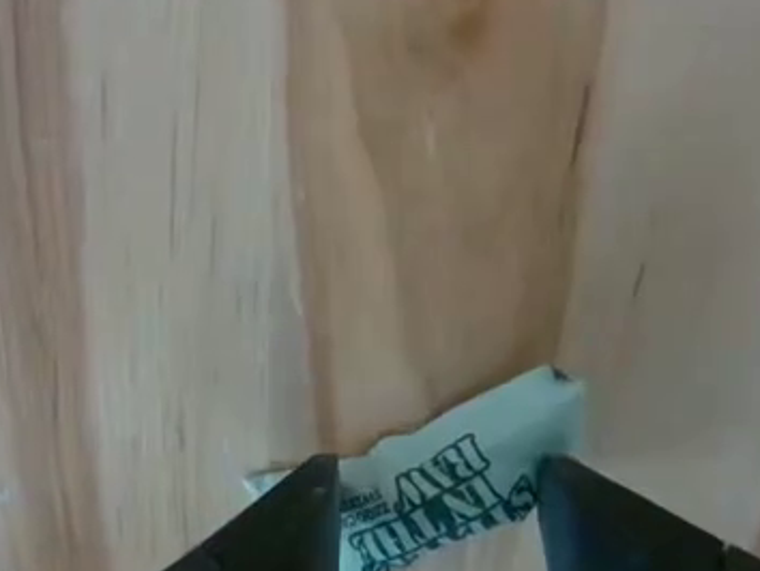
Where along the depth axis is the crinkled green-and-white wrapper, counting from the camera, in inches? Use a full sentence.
Looking through the camera, the crinkled green-and-white wrapper is about 4.3 inches away.
